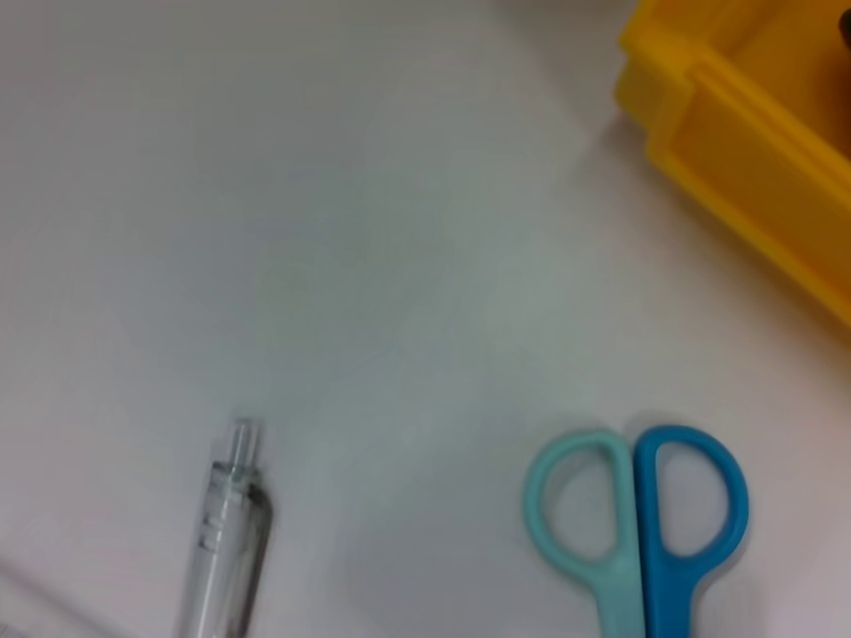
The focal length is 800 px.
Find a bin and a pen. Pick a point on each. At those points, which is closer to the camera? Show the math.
Bin: pixel (746, 146), depth ≈ 15.5 cm
Pen: pixel (230, 533), depth ≈ 18.6 cm
Compare the depths: 15.5 < 18.6
Answer: bin
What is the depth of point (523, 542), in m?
0.19
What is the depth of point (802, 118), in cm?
20.6
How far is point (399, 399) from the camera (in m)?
0.20
